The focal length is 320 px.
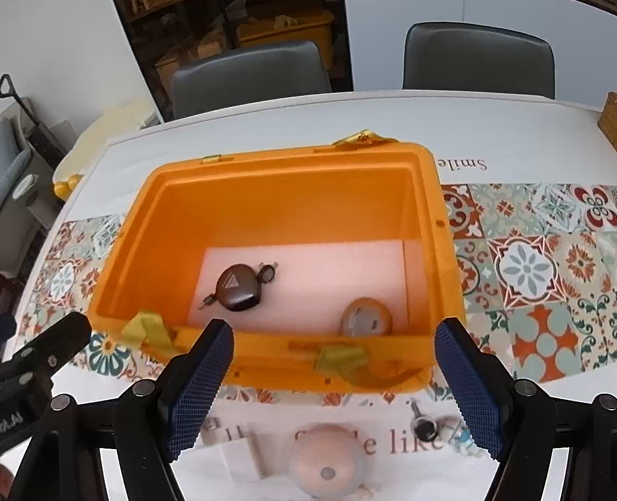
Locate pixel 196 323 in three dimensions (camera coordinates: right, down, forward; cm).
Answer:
(-13.4, 8.7, 36.0)

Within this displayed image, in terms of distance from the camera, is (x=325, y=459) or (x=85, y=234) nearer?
(x=325, y=459)

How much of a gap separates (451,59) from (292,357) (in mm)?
684

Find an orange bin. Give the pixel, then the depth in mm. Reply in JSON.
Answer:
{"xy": [277, 193], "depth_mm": 325}

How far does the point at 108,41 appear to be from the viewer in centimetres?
113.8

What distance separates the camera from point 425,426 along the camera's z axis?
0.259 m

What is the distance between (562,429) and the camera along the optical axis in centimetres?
5.5

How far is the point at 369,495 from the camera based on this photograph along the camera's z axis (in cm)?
23.3

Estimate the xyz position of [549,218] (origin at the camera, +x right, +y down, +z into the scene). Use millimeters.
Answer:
(344, -43, 362)

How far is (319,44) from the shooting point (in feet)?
3.427

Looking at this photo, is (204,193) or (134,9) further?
(134,9)

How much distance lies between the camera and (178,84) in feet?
2.130

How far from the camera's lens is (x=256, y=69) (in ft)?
2.042

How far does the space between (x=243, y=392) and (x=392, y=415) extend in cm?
15.7

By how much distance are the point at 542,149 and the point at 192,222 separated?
22.89 inches

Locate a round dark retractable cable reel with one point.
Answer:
(237, 288)

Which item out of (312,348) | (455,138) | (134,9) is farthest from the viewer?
(134,9)

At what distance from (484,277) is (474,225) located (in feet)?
0.259

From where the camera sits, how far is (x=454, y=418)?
25.9 cm
